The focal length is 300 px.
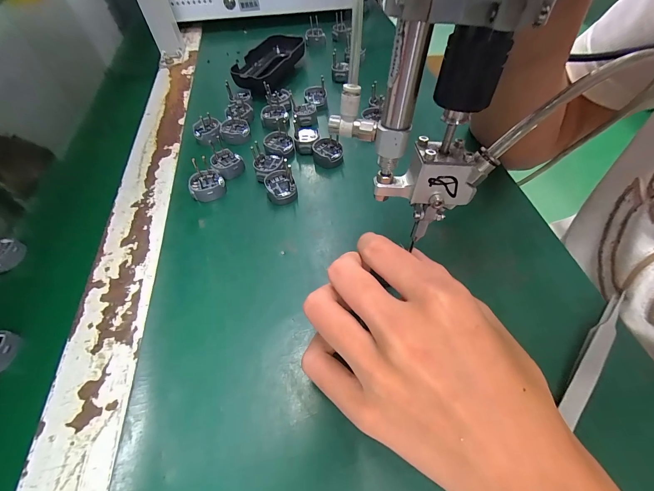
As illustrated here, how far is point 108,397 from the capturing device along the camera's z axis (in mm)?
167

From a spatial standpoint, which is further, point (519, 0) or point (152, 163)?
point (152, 163)

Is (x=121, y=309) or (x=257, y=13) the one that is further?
(x=257, y=13)

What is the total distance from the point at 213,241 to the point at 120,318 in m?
0.079

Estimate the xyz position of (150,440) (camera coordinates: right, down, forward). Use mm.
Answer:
(-92, 102, 154)

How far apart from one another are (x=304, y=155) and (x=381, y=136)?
0.162m

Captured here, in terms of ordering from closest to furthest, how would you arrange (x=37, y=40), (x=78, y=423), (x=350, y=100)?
(x=350, y=100) < (x=78, y=423) < (x=37, y=40)

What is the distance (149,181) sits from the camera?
26.9 centimetres

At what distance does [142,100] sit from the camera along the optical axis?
1.054m

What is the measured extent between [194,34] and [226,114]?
0.269 m

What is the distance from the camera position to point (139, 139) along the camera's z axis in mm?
308

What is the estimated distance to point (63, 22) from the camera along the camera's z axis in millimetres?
1019

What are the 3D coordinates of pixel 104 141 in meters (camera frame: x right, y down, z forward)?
(-0.753, -0.352, 0.999)

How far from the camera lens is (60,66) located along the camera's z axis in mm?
1107

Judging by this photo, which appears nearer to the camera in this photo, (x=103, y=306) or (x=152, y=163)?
(x=103, y=306)

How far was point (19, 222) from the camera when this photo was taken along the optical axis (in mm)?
566

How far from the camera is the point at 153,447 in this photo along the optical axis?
0.500ft

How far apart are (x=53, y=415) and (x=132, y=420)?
0.046 m

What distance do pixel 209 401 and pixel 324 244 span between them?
123mm

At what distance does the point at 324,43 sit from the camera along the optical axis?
1.372ft

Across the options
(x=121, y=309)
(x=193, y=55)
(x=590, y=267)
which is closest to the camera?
(x=121, y=309)

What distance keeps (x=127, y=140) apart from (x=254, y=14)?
84.1cm

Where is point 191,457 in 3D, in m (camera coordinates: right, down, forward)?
(-0.069, 0.108, 0.151)
